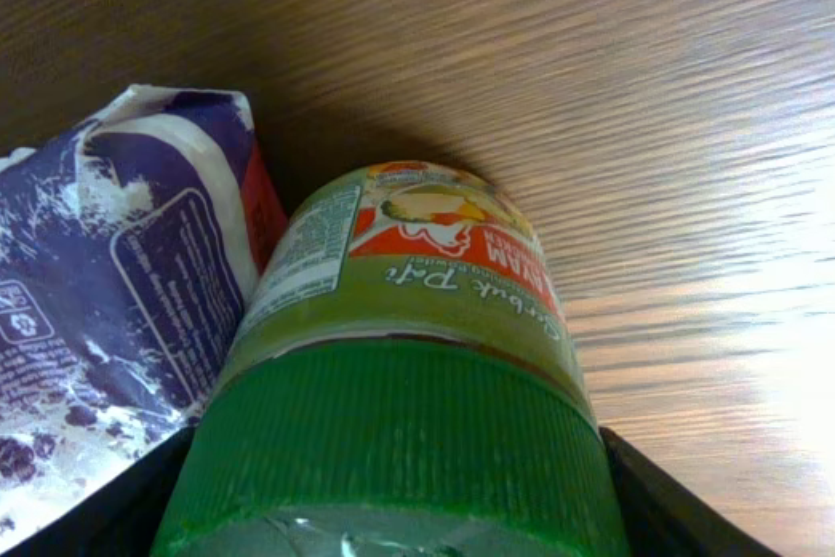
Which one are the fingertips closer to: the green-capped jar at (397, 439) or the purple-and-white packet at (74, 260)? -> green-capped jar
